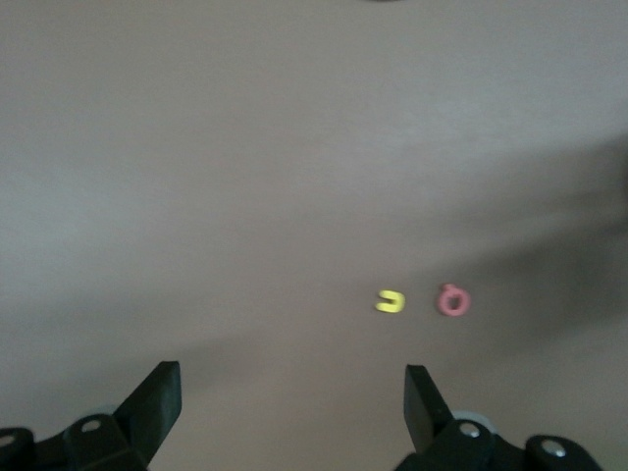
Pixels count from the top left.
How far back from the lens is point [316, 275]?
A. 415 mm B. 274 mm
A.

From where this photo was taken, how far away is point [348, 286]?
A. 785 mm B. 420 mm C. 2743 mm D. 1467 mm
B.

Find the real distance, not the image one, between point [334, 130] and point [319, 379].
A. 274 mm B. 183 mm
A.

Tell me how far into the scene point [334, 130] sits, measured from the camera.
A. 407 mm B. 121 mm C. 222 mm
A.

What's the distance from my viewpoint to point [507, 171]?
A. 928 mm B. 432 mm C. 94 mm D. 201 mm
B.

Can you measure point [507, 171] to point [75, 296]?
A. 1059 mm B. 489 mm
B.

